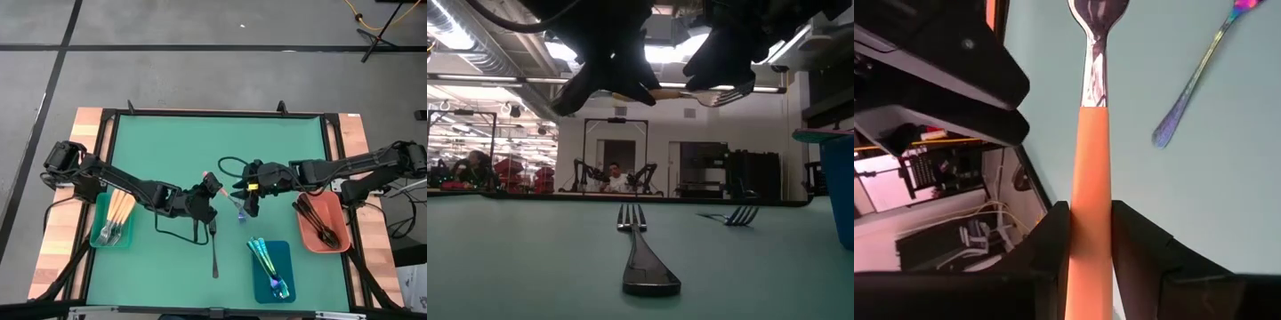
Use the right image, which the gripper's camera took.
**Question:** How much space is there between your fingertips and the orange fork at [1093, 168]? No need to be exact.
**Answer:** Approximately 2 cm.

